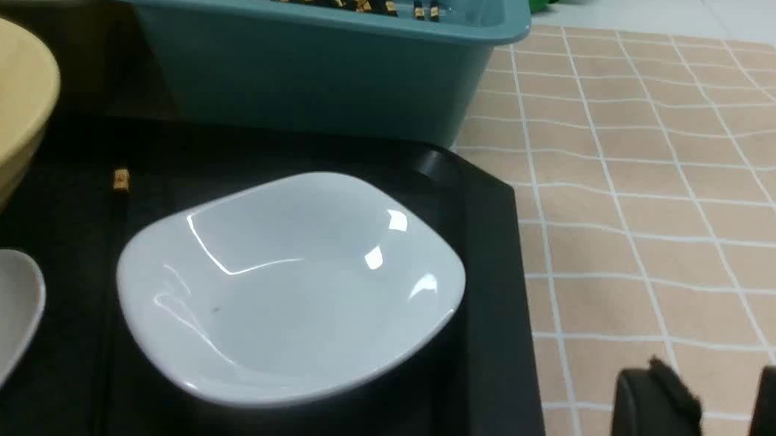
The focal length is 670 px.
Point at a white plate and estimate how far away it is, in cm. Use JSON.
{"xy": [291, 288], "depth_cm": 29.6}
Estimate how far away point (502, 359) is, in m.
0.263
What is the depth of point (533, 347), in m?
0.271
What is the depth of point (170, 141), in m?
0.374
